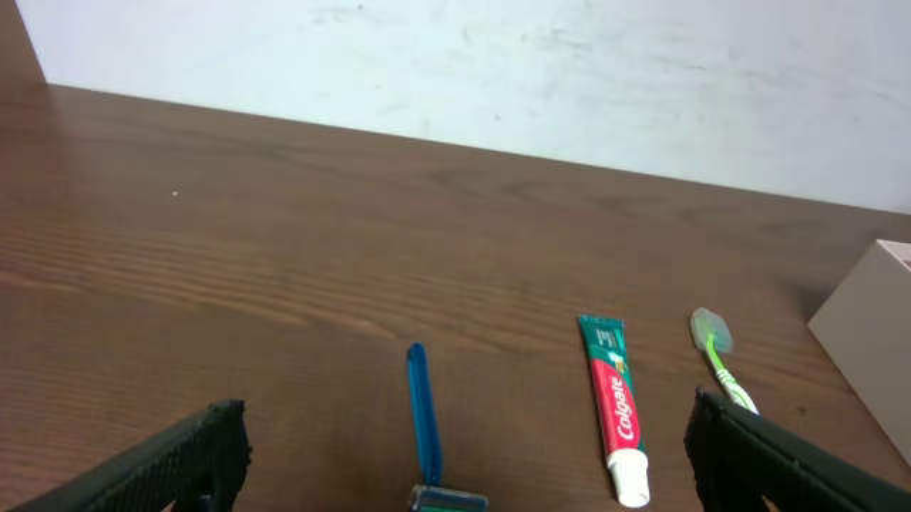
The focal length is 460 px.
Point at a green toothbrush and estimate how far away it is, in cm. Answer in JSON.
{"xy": [713, 339], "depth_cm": 34.7}
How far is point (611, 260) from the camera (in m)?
0.434
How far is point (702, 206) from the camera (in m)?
0.553
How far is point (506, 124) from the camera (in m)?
0.576
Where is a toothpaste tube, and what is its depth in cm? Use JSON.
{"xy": [602, 329], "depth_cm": 34.0}
